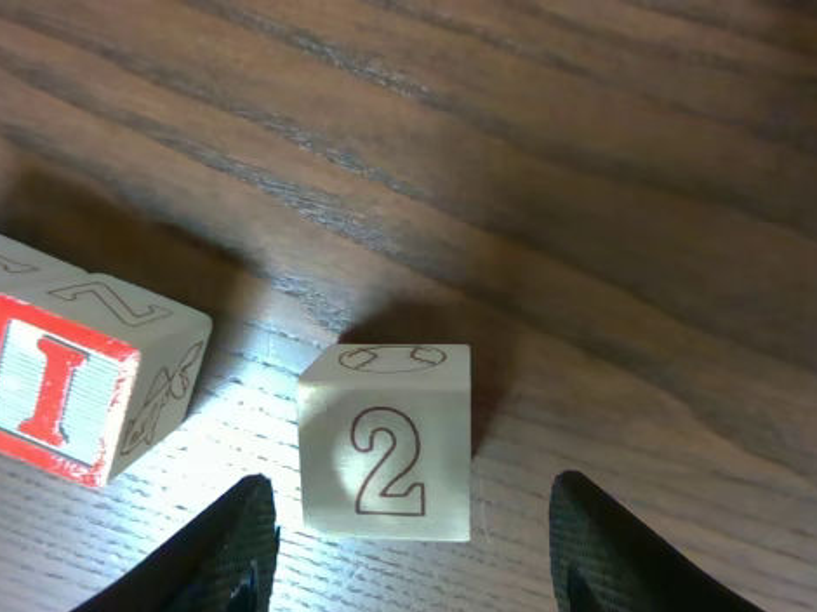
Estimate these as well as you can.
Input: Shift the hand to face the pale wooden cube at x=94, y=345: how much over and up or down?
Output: 0.055 m left / 0.024 m up
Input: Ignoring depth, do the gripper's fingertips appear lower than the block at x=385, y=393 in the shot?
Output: yes
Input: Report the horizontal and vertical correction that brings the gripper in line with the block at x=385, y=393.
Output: 0.003 m left / 0.018 m up
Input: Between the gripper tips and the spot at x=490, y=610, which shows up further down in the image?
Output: the spot at x=490, y=610
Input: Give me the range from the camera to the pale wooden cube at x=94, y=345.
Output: 0.099 m
